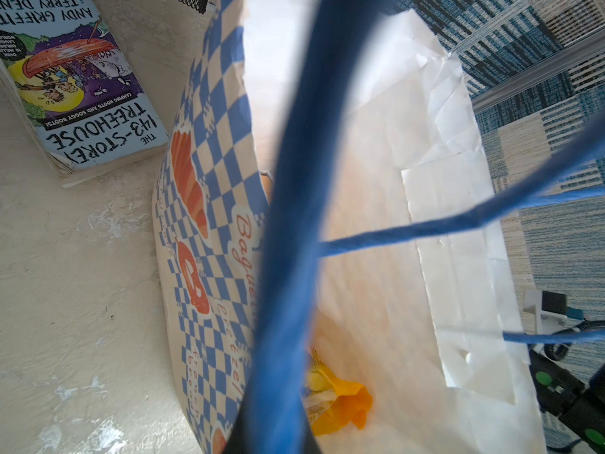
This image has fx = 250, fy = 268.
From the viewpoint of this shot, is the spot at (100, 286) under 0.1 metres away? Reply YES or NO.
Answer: NO
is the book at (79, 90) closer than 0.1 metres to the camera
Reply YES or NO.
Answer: NO
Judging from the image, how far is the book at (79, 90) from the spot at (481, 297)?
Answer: ~0.452 metres
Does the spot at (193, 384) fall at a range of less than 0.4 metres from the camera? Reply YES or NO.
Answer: YES
